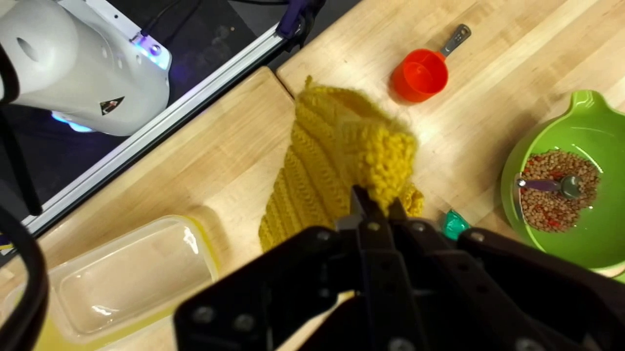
Q1. Could you estimate how far the red measuring cup at pixel (421, 75) is from the camera?
[A] 0.228m
[B] 2.240m
[C] 0.489m
[D] 1.047m
A1. [C]

Q2. Distance from camera to the purple-handled utensil at pixel (539, 184): does it exceed 0.9m?
[A] No
[B] Yes
A2. [A]

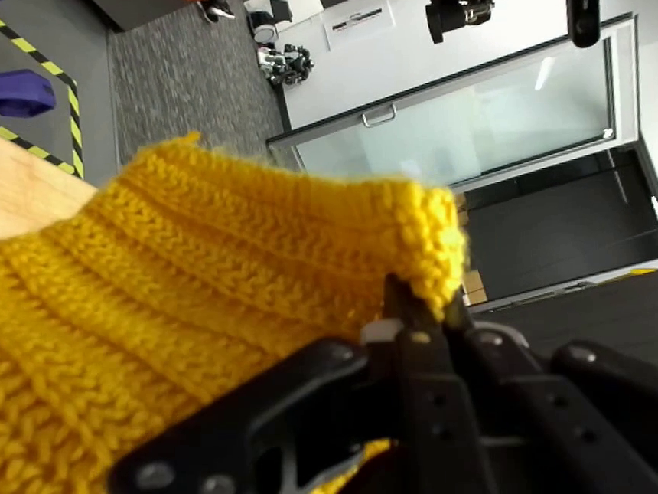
Q3. Could you estimate how far pixel (329, 76) is from the camera?
[A] 0.648m
[B] 4.965m
[C] 2.519m
[D] 1.278m
A3. [B]

Q4. Distance from camera to pixel (270, 28): does it exceed 2m?
[A] No
[B] Yes
A4. [B]

